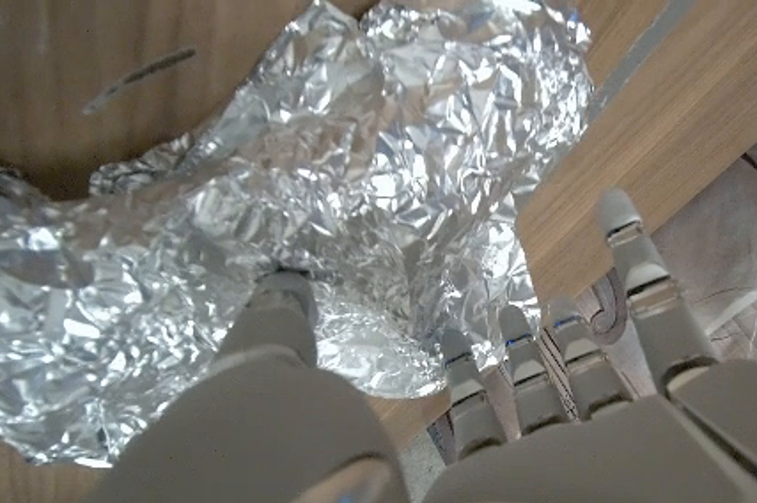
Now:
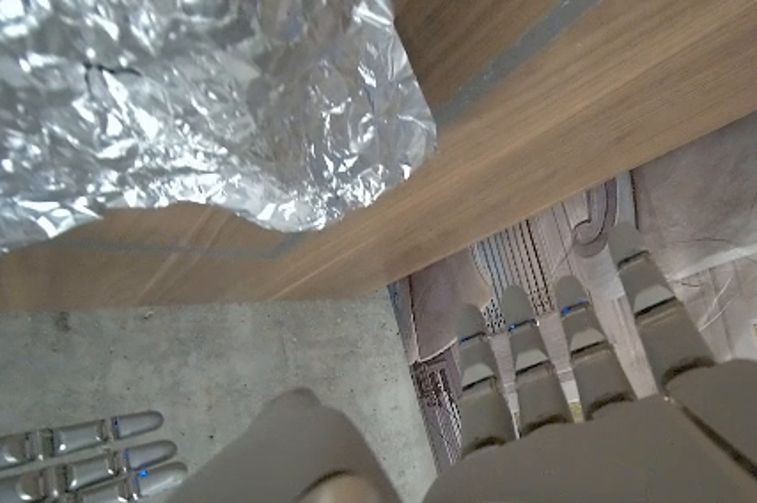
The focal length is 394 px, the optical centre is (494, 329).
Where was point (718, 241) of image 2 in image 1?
[731, 291]
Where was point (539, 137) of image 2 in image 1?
[541, 259]
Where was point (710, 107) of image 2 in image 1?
[678, 187]
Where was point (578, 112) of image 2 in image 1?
[570, 229]
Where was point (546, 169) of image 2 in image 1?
[552, 280]
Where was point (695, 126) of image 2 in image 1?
[671, 205]
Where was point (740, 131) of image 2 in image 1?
[711, 196]
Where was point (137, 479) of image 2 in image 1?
out of view
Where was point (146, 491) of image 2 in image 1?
out of view
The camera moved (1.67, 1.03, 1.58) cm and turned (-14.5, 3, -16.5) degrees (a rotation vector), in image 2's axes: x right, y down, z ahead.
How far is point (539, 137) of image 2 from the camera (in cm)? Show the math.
In image 1: (541, 259)
Lens distortion: small, but non-square pixels can throw off triangulation
Estimated depth ≈ 33.7 cm
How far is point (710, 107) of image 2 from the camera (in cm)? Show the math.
In image 1: (678, 187)
Lens distortion: small, but non-square pixels can throw off triangulation
Estimated depth ≈ 35.5 cm
